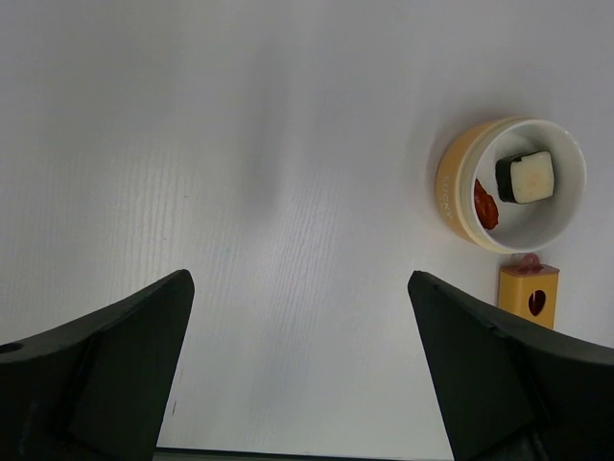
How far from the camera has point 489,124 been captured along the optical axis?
0.311 metres

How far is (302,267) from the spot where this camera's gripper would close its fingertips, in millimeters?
188

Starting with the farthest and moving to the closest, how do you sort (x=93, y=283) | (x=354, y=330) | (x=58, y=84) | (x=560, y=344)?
(x=354, y=330) → (x=93, y=283) → (x=58, y=84) → (x=560, y=344)

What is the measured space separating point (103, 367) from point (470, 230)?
0.987ft

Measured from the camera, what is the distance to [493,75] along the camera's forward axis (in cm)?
33.8

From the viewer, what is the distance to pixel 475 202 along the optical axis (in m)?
0.323

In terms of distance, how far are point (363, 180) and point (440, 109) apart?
0.095 metres

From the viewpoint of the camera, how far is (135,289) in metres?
0.313

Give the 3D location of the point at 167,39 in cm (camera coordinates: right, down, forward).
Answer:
(-10.8, -14.8, 28.4)

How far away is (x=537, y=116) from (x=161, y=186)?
1.148 feet

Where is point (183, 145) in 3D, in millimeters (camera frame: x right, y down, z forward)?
(-100, -71, 300)

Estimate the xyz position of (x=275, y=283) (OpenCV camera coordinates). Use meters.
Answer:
(-0.029, 0.044, 0.335)

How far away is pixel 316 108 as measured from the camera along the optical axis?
31.3 centimetres

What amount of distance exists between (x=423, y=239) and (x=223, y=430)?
0.263 metres

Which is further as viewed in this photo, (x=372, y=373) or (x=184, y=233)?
(x=372, y=373)

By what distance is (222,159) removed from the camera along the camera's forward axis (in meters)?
0.307

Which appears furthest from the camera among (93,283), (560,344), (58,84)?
(93,283)

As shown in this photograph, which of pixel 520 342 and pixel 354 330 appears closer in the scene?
pixel 520 342

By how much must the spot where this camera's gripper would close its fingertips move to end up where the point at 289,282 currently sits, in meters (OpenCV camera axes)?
(-0.015, 0.025, 0.188)

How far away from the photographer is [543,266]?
375mm

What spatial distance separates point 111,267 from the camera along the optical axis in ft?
1.006

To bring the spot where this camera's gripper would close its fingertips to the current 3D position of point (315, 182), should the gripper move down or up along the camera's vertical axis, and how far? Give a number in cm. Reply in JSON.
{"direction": "up", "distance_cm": 6.3}

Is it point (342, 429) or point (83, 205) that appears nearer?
point (83, 205)

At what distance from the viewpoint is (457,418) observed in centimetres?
10.8

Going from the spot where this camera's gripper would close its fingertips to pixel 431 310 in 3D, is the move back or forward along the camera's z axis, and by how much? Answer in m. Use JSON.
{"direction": "back", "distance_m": 0.020}

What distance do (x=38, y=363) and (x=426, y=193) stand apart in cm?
32.8

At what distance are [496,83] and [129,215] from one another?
34.3 centimetres
